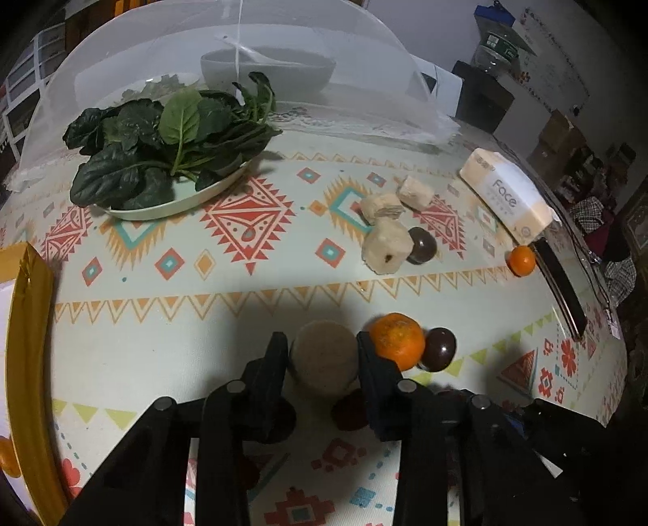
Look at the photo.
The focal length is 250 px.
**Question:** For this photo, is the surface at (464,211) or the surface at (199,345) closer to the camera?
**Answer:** surface at (199,345)

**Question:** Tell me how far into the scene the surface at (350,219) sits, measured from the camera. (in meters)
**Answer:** 0.198

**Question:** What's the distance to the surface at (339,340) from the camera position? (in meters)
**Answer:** 0.109

